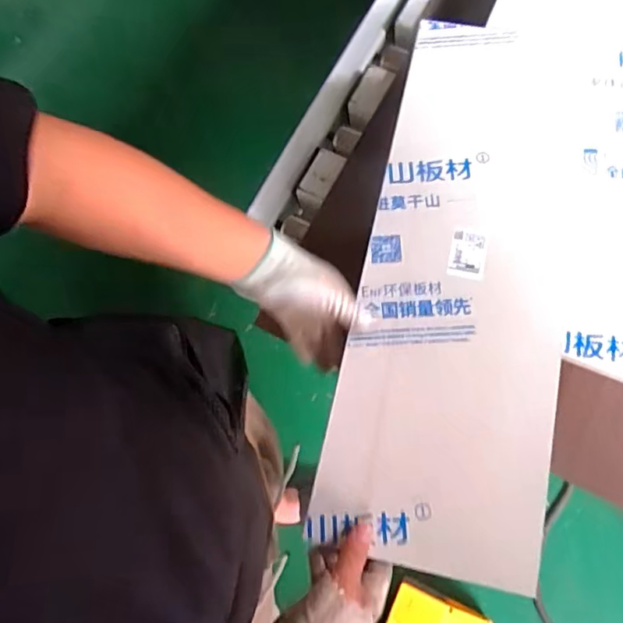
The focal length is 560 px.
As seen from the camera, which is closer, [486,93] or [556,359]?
[556,359]

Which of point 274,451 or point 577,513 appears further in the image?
point 577,513

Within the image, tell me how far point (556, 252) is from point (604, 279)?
0.06 metres

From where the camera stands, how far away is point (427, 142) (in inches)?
25.88

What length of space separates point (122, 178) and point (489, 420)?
0.42 meters

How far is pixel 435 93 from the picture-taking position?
68.0 cm

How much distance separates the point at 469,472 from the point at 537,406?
0.321ft

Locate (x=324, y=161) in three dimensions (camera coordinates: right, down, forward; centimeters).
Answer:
(2.4, -22.1, 79.9)

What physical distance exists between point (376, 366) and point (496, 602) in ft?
3.39

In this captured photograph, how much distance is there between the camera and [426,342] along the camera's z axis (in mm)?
596

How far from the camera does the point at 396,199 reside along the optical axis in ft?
2.11

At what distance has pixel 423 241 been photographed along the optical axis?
2.054 ft

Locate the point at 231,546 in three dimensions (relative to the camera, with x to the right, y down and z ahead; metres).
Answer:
(-0.053, 0.165, 0.410)

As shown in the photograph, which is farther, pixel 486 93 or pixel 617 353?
pixel 486 93

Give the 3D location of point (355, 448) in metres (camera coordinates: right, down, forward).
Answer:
(0.050, 0.140, 0.580)

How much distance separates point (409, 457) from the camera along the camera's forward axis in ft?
1.87

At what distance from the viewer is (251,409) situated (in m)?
0.64

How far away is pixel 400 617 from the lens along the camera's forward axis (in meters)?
1.21

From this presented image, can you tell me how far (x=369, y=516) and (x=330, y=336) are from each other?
19.4cm

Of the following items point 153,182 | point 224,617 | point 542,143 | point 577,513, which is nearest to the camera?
point 224,617

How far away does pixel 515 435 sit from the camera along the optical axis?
0.56 meters

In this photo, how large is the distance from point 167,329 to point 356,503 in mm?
251

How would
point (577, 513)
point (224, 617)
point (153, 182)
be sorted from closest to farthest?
point (224, 617) → point (153, 182) → point (577, 513)
